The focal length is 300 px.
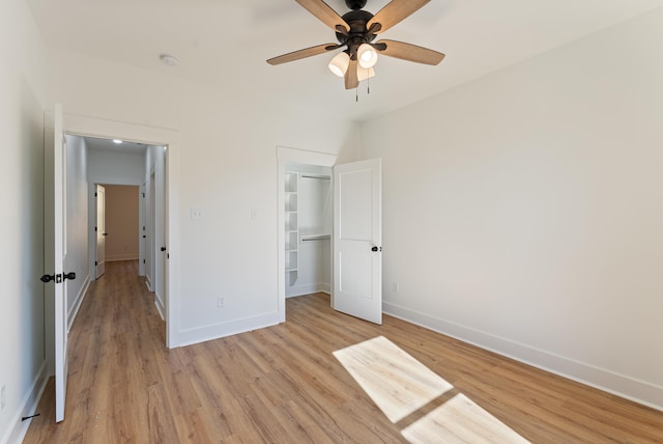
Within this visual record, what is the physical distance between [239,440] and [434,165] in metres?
3.05

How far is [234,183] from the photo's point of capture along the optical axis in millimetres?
3285

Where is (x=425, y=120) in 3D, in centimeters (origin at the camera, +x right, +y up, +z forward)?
(109, 117, 349)

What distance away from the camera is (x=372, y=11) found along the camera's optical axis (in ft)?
6.55

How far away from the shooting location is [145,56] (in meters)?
2.55

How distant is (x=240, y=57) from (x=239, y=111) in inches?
31.7

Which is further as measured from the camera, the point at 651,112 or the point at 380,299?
the point at 380,299

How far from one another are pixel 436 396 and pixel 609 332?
4.54ft

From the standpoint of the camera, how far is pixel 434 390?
2229 mm

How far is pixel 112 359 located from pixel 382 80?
3638mm

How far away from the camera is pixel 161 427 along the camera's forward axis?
6.03 feet

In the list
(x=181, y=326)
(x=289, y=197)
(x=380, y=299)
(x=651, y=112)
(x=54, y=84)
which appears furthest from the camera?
(x=289, y=197)

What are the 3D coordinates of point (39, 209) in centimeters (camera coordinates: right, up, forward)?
(-219, 10, 226)

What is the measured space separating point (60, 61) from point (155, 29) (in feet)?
3.16

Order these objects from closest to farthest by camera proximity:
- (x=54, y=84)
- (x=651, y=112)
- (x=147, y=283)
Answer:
1. (x=651, y=112)
2. (x=54, y=84)
3. (x=147, y=283)

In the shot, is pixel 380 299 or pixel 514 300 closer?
pixel 514 300

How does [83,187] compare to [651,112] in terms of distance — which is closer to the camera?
[651,112]

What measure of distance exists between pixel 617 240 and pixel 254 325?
338cm

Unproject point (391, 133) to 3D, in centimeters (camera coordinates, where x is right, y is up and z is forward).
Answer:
(78, 116, 391)

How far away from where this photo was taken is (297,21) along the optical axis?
2.08 meters

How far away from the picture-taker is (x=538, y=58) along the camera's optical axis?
253 cm

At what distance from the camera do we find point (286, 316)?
152 inches

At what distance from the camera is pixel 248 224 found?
339 centimetres
